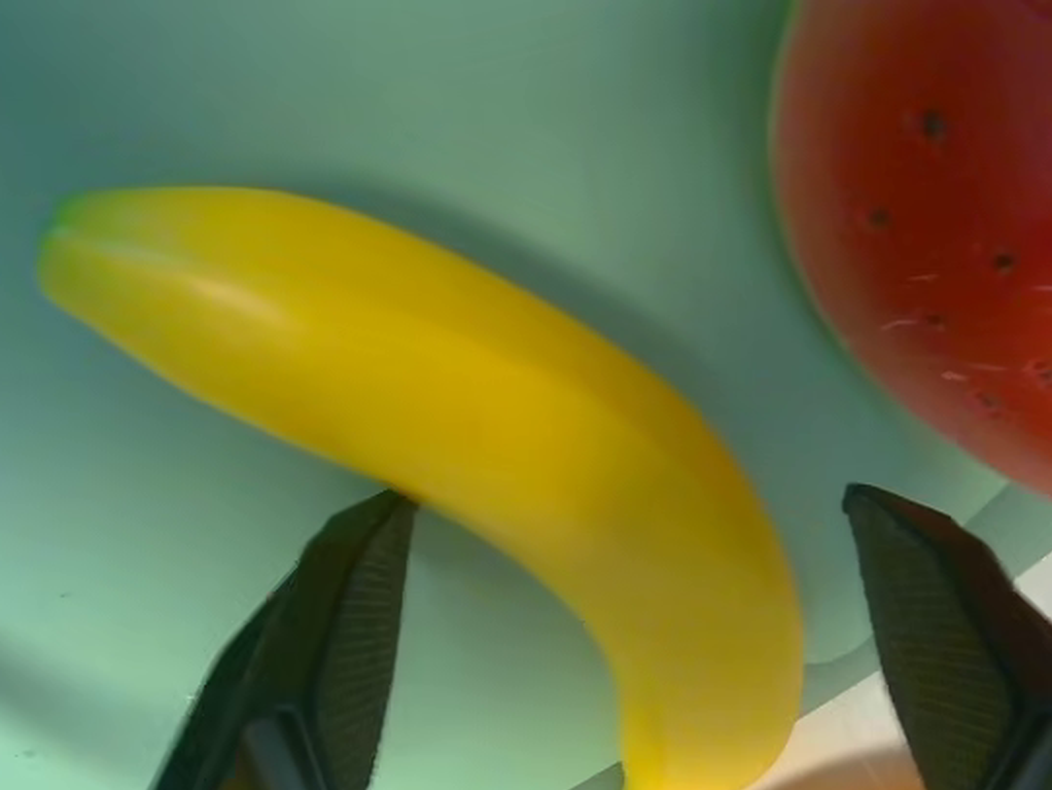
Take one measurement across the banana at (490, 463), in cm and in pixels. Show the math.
True span ≈ 14.4 cm
Edge pixels: (193, 187), (786, 737)
Span in the image = sqrt((786 - 193)^2 + (737 - 187)^2) = 809 px
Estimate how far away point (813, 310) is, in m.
0.138
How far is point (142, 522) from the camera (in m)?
0.125
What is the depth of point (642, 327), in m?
0.131
